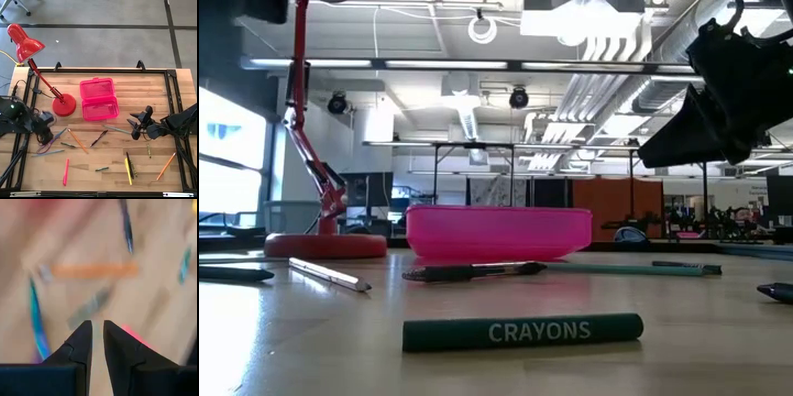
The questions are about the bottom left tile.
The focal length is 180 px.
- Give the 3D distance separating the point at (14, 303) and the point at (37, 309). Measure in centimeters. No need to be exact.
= 3
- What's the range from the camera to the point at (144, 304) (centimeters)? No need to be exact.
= 34
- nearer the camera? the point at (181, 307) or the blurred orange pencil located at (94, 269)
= blurred orange pencil located at (94, 269)
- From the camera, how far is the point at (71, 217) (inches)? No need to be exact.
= 11
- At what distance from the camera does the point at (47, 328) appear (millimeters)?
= 261
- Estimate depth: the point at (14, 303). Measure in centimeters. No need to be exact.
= 24
